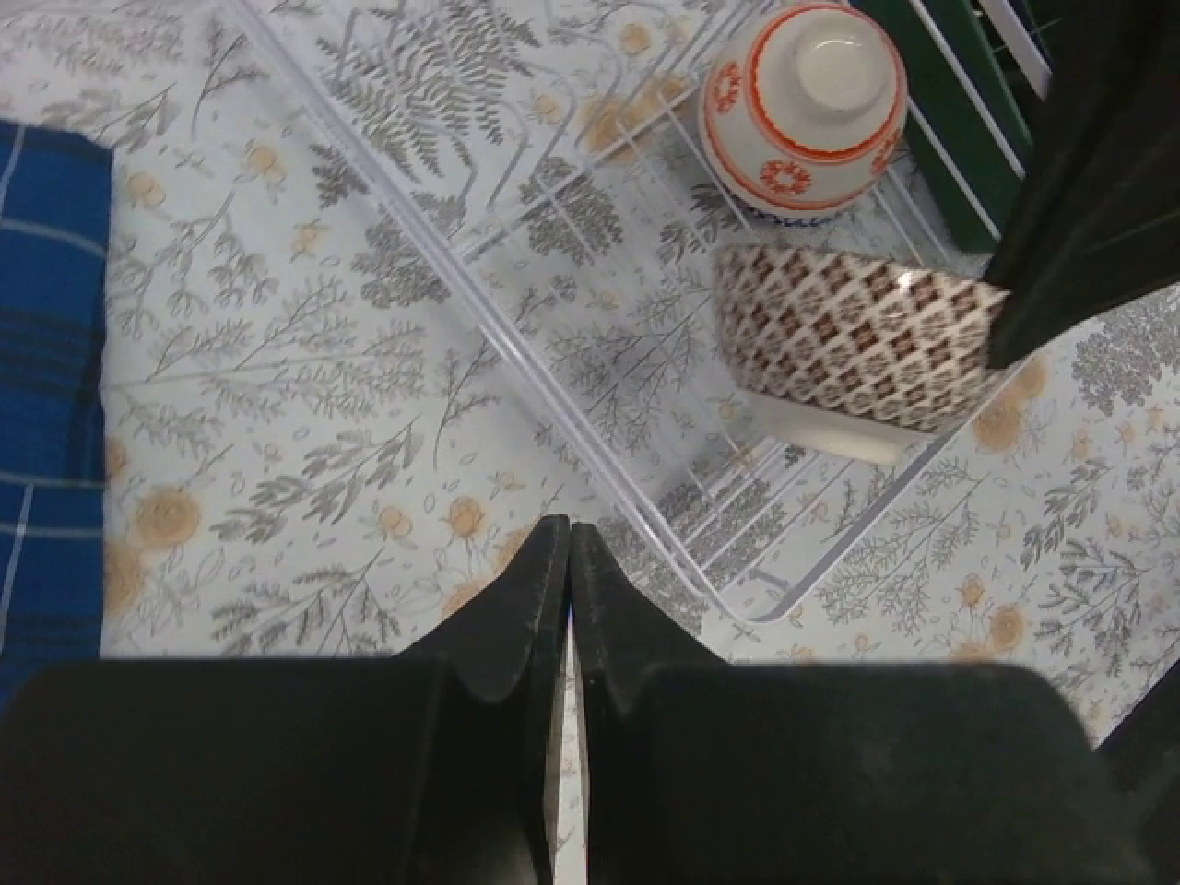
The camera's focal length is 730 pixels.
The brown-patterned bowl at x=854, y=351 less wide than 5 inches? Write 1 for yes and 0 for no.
1

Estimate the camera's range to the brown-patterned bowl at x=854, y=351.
Approximately 22.1 centimetres

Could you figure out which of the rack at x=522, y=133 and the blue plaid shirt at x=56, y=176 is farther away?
The rack

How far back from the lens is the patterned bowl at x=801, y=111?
Approximately 35.5 centimetres

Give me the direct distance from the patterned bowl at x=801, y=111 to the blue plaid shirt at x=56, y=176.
Approximately 34.7 centimetres

